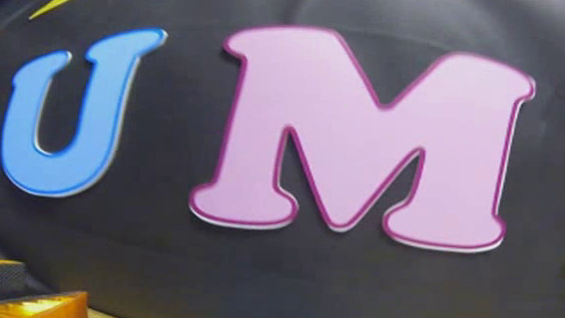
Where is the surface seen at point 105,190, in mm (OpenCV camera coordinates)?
(-273, 29, 397)

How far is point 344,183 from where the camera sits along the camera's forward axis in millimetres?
318

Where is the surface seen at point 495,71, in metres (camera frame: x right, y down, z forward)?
(0.230, -0.143, 0.270)

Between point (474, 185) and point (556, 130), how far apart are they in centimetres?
15.9

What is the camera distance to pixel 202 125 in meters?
0.36

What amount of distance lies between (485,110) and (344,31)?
0.600 feet

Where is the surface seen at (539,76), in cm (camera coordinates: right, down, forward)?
(30.0, -16.0, 25.5)

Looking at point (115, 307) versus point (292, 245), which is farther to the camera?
point (115, 307)

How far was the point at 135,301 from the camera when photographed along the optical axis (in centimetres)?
42.8

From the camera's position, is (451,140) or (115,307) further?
(115,307)

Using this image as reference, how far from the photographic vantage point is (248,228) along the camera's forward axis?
349 mm

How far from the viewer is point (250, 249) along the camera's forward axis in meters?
0.35

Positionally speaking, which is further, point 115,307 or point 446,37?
point 115,307

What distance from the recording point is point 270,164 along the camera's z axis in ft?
1.09

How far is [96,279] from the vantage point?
440 mm

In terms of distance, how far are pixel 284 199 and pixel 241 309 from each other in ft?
0.65

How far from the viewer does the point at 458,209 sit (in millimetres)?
294

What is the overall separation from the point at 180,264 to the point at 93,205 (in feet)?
0.63

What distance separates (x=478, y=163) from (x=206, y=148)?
31.2cm

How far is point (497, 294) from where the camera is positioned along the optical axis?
0.29m

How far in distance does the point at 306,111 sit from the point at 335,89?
0.134 ft
